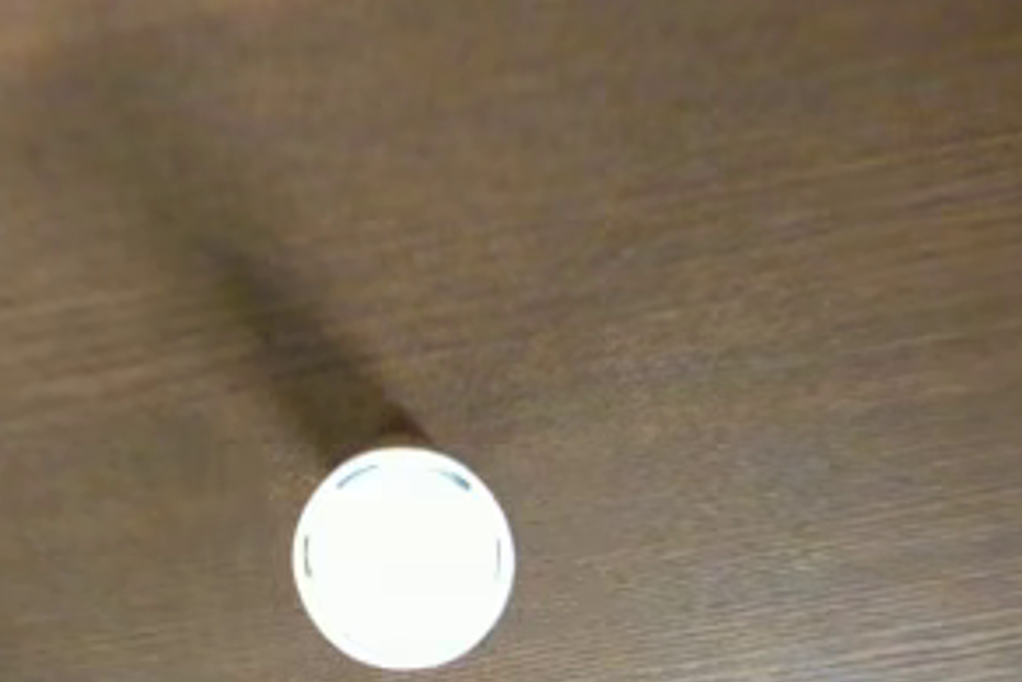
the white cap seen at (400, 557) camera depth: 0.18 meters
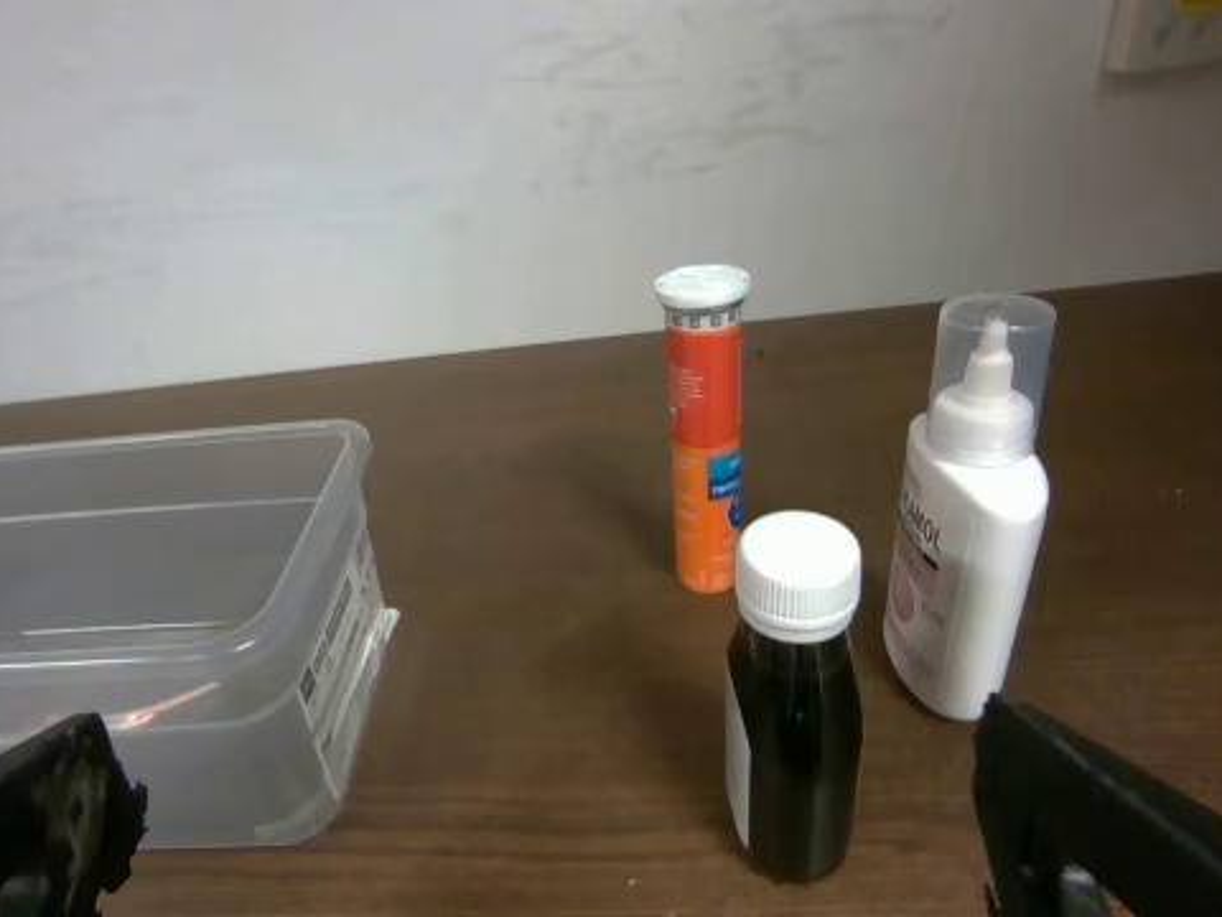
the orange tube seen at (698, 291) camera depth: 0.29 meters
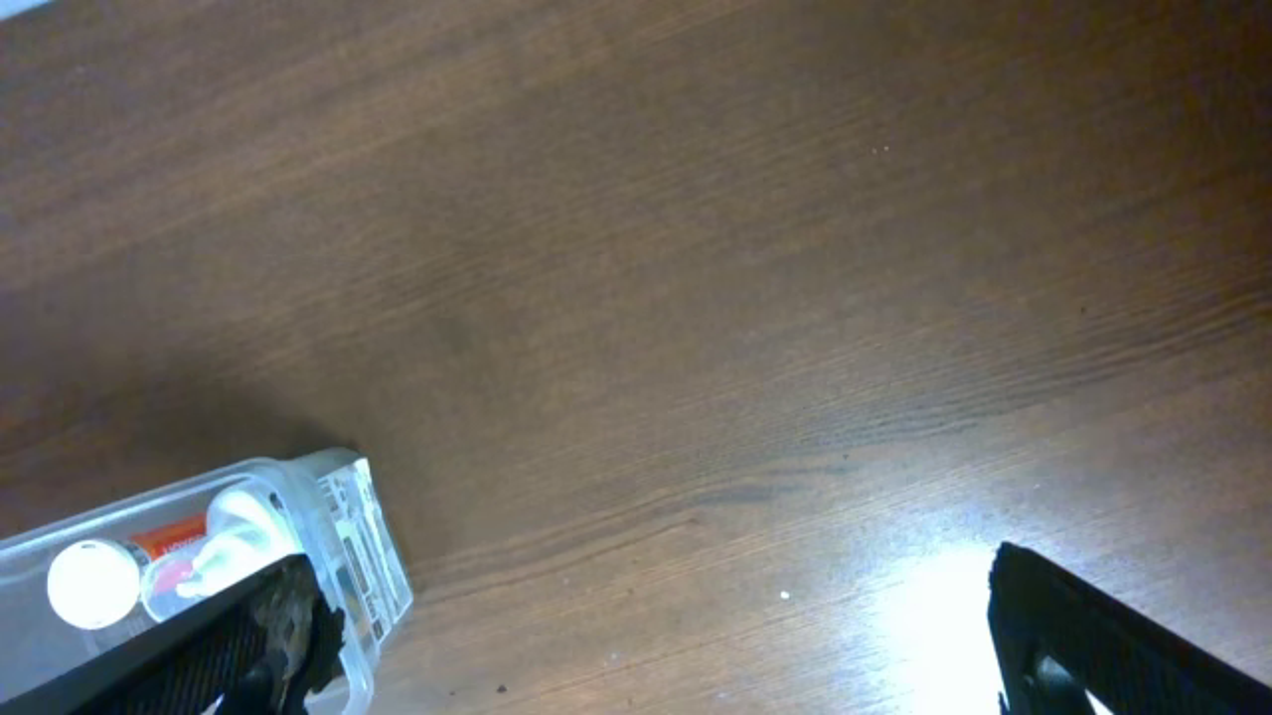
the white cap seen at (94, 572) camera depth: 0.25 meters
